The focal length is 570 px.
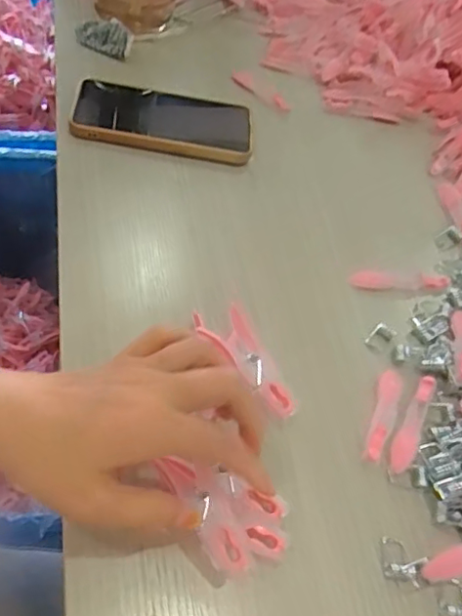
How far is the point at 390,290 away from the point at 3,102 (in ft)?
2.910

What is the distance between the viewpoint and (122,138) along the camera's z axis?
19.30 inches

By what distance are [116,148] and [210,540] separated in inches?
13.30

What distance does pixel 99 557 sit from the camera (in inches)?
11.01

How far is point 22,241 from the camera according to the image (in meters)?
1.035

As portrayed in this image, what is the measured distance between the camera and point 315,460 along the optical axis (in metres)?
0.357

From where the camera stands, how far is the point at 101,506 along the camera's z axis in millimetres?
242

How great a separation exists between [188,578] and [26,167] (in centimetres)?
85.4

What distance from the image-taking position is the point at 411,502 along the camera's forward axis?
0.360 meters

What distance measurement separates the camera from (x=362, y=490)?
35.6cm

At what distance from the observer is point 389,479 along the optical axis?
365 mm

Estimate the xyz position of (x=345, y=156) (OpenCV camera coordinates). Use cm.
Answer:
(9.5, -13.4, 58.4)

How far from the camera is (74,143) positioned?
489 mm

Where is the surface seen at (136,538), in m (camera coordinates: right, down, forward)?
(-0.053, 0.126, 0.291)

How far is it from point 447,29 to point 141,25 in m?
0.309

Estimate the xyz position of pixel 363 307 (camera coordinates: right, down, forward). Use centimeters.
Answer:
(9.1, 0.4, 45.7)

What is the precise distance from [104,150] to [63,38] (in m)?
0.181
